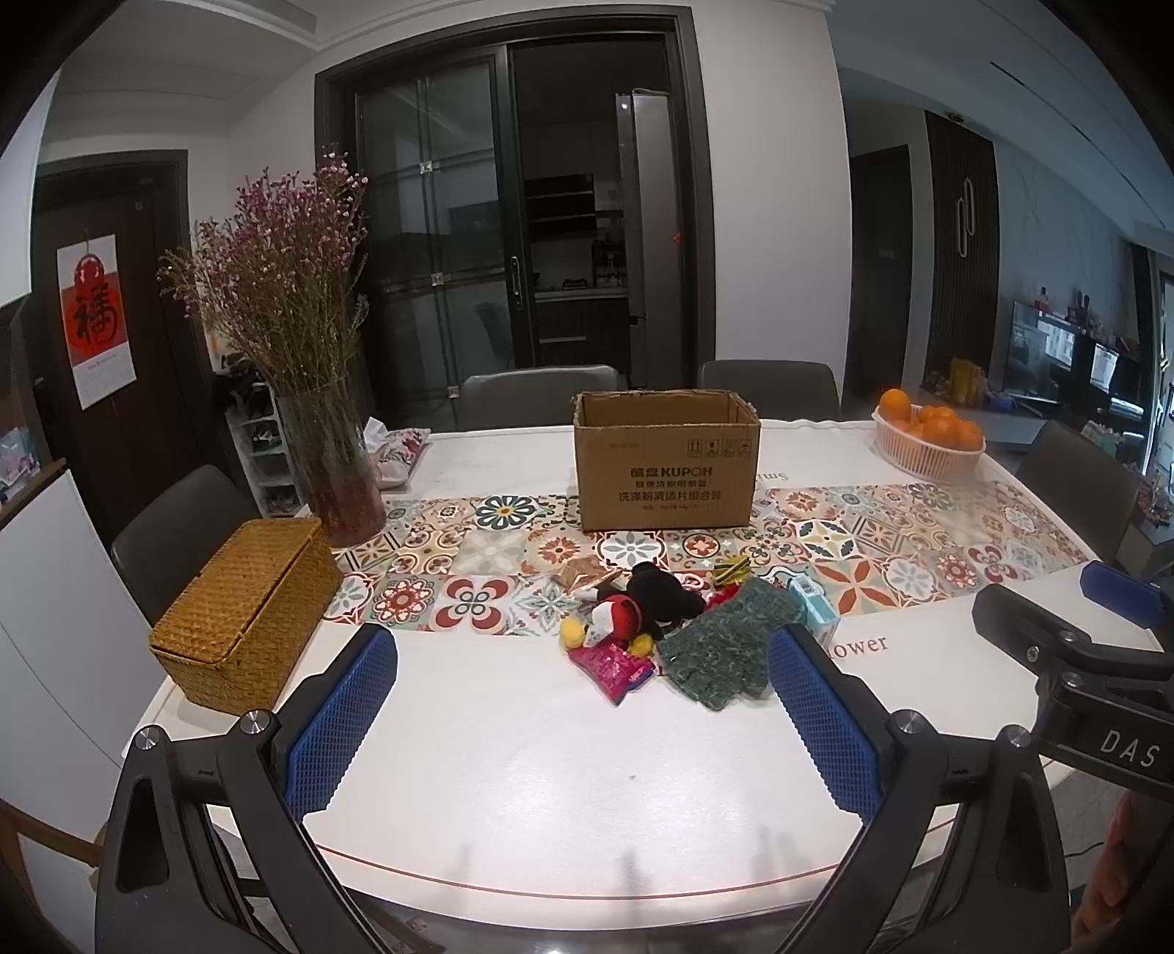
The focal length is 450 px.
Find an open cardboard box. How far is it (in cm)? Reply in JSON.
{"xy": [663, 463], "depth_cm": 55.7}
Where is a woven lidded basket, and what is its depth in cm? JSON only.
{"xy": [241, 616], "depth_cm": 36.1}
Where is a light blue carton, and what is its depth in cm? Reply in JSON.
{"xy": [814, 614], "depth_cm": 38.5}
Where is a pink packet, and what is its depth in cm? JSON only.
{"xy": [613, 667], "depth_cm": 39.5}
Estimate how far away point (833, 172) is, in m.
1.219
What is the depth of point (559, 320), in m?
3.487
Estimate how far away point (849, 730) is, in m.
0.067
